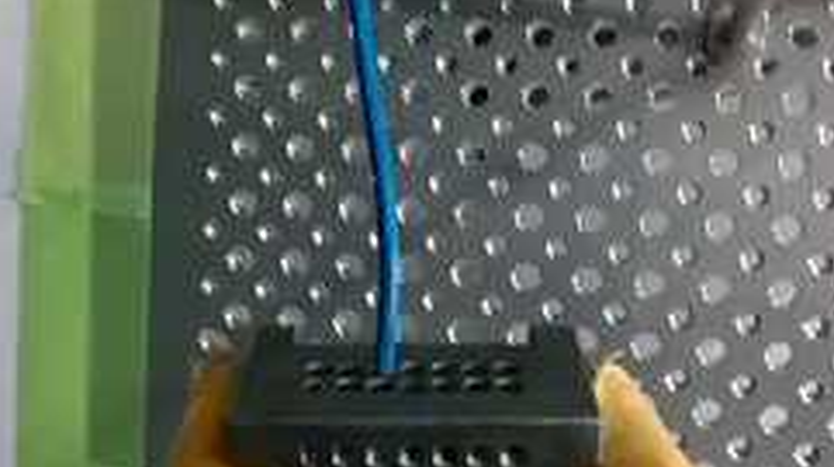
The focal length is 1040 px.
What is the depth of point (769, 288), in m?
0.327
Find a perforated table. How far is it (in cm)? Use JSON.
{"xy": [628, 247], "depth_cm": 33.8}
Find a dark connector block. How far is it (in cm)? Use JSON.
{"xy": [351, 416], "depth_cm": 11.7}
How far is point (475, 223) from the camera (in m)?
0.347
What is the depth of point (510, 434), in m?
0.115
